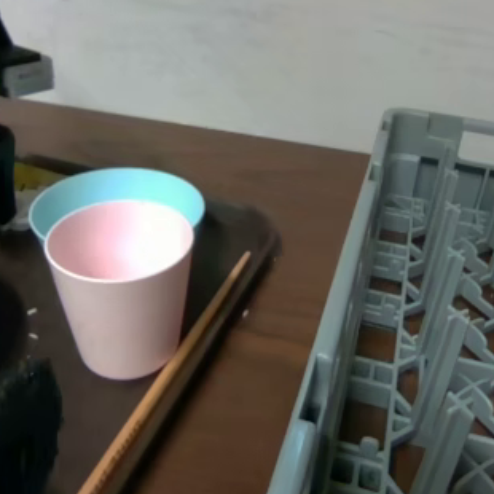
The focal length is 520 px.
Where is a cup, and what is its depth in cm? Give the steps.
Position in the image: (118, 243)
Edges: (119, 201), (119, 378)
Apparent size = 378 - 201 = 177 px
True size ≈ 9.9 cm
Distance from the camera = focal length * true size / apparent size = 520 * 9.9 / 177 = 29.1 cm
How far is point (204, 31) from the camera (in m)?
0.587
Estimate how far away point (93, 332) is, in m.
0.265
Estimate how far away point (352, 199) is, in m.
0.513
